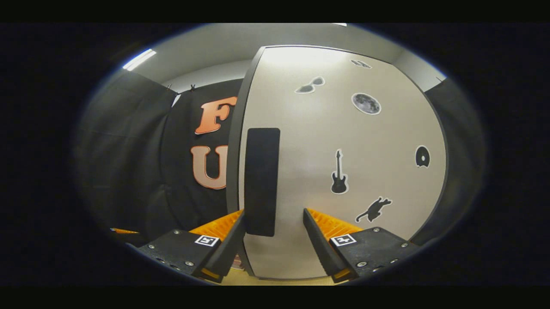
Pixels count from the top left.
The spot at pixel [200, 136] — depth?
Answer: That's 84.6 cm.
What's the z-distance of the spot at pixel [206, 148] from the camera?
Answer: I'd say 83.6 cm.
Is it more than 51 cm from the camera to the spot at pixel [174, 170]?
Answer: yes
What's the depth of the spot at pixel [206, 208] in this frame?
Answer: That's 79.2 cm.
